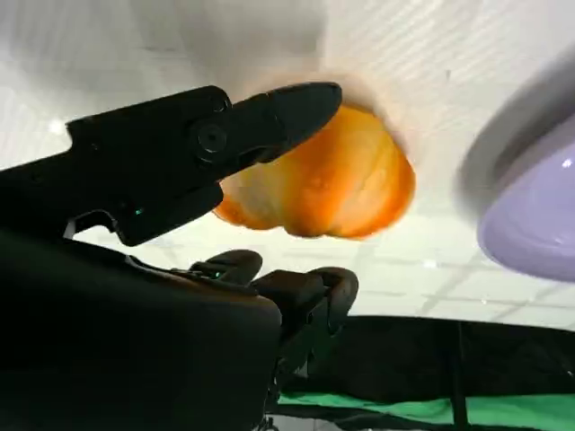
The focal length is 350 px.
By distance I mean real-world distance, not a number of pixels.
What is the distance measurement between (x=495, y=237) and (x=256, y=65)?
161 mm

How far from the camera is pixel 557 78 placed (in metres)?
0.133

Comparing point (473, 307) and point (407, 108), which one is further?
point (473, 307)

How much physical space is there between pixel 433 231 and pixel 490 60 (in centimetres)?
13.6

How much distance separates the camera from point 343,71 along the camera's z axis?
14.0 cm

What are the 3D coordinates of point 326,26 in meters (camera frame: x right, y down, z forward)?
(0.014, -0.069, 0.125)

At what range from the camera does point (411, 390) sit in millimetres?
688

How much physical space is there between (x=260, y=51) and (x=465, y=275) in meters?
0.263

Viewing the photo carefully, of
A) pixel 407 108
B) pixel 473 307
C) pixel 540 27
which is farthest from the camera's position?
pixel 473 307

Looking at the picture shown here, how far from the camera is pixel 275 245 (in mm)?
289

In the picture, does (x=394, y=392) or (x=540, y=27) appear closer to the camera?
(x=540, y=27)

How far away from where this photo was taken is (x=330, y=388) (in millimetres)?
718

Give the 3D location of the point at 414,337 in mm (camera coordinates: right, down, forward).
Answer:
(268, 251, 742)

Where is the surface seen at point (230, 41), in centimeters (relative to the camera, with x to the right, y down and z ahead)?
(-2.2, -6.8, 13.4)

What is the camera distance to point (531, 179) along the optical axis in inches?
6.67

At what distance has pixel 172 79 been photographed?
0.151m

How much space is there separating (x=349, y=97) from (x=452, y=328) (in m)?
0.720

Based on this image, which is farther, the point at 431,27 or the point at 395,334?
the point at 395,334

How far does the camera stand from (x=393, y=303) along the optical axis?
39.3 cm

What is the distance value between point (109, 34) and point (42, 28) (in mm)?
26

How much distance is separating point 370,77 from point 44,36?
0.131 metres

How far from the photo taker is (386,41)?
0.418 feet

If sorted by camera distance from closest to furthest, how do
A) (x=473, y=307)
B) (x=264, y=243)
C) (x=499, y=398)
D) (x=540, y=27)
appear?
1. (x=540, y=27)
2. (x=264, y=243)
3. (x=473, y=307)
4. (x=499, y=398)
